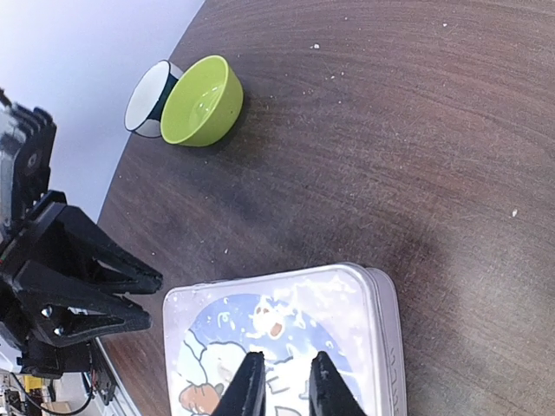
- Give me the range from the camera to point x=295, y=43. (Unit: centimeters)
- Somewhere near 30.7 centimeters.
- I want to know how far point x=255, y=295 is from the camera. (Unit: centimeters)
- Somewhere near 18.4 centimeters.
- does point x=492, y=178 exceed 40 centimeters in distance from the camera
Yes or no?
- no
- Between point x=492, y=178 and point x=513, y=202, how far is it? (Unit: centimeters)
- Close to 2.3 centimeters.
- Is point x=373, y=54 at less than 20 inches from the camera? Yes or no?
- yes
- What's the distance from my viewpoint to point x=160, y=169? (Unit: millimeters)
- Depth: 400 millimeters.
